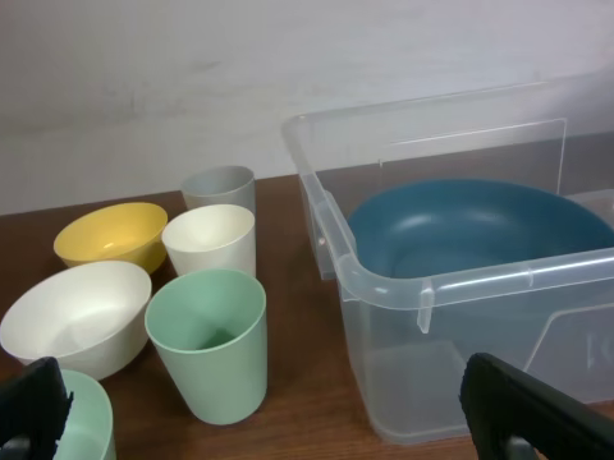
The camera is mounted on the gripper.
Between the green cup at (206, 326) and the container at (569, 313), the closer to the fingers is the container.
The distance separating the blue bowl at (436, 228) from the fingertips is 0.360 m.
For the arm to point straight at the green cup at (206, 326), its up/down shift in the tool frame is 0.121 m down.
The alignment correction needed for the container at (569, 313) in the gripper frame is 0.139 m right and 0.045 m down.
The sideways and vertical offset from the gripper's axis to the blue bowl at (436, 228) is 0.166 m right and 0.107 m down.
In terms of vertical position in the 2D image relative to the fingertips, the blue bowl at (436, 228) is further up.
